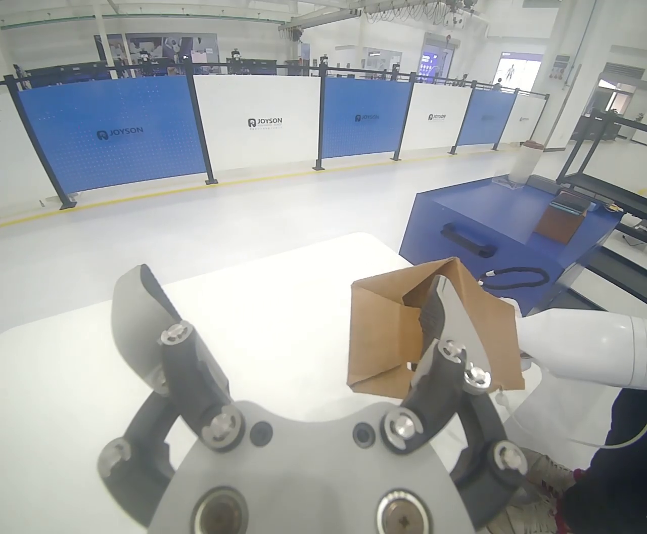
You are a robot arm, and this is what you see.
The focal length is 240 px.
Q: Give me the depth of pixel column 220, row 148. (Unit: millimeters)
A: ~2751 mm.
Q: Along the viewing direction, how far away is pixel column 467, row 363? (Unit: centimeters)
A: ~8.2 cm.
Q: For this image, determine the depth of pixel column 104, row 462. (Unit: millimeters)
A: ~61 mm.
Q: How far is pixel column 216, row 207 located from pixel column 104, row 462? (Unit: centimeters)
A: ~267.4 cm.
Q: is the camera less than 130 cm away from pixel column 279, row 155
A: No.
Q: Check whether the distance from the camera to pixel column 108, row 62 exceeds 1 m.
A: Yes.
